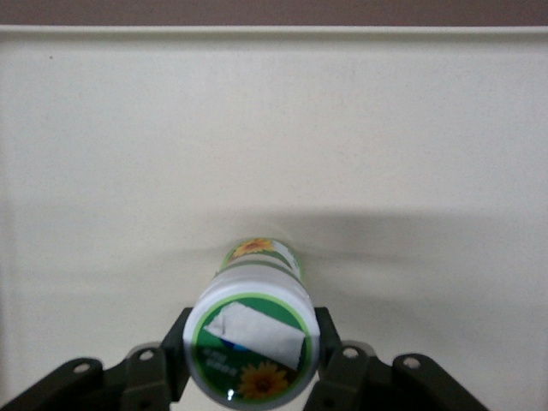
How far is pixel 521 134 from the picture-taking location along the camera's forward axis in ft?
0.641

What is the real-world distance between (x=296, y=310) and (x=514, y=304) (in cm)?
17.0

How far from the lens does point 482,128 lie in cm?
19.6

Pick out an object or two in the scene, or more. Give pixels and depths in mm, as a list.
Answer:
- green gum [253,342]: 125 mm

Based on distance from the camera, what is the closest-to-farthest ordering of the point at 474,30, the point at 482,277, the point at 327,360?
the point at 327,360 → the point at 474,30 → the point at 482,277

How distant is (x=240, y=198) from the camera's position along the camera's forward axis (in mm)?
206

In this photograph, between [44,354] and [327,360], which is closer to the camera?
[327,360]

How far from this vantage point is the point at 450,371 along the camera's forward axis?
0.714 ft

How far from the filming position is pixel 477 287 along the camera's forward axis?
0.209m

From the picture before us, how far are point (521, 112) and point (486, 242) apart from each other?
80mm

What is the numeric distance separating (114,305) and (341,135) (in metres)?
0.184

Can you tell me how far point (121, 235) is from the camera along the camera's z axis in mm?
212

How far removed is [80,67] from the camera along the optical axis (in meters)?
0.198

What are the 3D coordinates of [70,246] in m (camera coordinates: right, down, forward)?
(-0.135, 0.026, 0.213)

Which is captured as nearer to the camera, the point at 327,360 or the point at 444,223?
the point at 327,360

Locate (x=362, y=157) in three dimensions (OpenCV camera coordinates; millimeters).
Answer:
(51, -29, 200)

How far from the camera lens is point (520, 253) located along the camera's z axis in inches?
8.08

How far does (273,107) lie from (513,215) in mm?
162
